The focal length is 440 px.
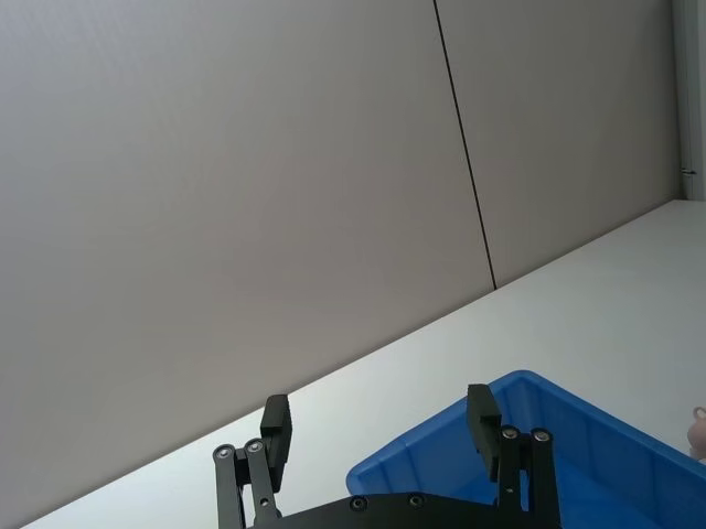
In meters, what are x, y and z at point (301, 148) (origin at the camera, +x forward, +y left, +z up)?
(0.511, 0.059, 0.140)

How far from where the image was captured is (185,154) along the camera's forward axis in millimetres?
459

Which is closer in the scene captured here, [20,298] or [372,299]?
[20,298]

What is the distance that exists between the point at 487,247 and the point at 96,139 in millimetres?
535

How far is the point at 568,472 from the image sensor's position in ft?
1.156

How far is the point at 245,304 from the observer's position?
52.3 centimetres

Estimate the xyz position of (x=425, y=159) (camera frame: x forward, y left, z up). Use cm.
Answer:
(58.7, -9.9, 14.5)

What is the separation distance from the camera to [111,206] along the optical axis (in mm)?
438

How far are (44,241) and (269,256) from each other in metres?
0.226

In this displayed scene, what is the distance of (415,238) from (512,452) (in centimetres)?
47.4

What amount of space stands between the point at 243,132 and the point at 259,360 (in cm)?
27.7

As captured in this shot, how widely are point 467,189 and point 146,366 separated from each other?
481mm

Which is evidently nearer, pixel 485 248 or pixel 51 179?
pixel 51 179

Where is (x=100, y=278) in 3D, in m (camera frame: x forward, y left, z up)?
(0.447, 0.260, -0.012)

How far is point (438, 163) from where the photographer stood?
1.962 feet

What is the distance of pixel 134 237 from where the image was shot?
1.483 feet

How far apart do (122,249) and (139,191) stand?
0.063m

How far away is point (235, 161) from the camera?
1.580 feet

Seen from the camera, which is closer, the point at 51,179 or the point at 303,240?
the point at 51,179

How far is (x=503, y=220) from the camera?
2.226 ft

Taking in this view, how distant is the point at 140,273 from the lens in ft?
1.517
